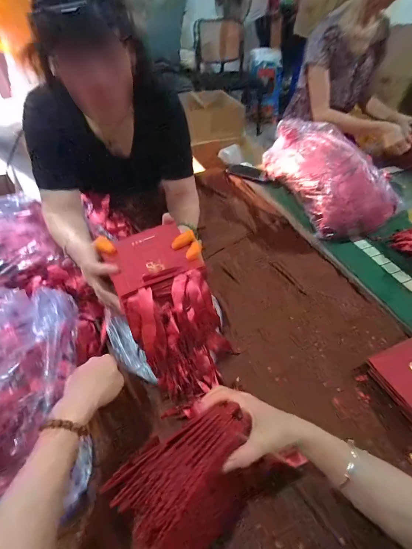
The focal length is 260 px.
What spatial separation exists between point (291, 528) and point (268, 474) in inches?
2.37

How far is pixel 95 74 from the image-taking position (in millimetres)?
498

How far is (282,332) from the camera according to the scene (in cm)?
53.7

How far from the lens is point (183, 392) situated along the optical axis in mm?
433

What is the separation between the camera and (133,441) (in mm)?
411

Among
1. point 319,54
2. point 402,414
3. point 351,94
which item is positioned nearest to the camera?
point 402,414

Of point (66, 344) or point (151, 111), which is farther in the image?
point (151, 111)

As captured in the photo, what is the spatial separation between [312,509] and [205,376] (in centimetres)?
22.1

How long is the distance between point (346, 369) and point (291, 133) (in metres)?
0.698

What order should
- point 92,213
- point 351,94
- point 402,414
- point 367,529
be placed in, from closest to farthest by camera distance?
point 367,529 → point 402,414 → point 92,213 → point 351,94

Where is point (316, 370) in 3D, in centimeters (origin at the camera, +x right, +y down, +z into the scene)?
(20.4, 17.8, 48.4)

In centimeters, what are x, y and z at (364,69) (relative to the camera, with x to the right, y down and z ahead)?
(65.5, -84.8, 108.5)

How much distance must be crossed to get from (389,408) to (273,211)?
546mm

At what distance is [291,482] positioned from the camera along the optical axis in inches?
14.54

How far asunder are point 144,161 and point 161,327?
540 millimetres

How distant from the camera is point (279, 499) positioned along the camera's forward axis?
36.0 centimetres

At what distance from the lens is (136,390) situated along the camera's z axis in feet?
1.472

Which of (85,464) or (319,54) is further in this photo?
(319,54)

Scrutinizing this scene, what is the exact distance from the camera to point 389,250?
717 millimetres

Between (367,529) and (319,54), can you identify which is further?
(319,54)

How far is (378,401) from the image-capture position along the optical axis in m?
0.450

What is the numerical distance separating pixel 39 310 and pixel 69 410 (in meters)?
0.185

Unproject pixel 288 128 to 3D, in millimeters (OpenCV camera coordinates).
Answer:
(264, -470, 844)
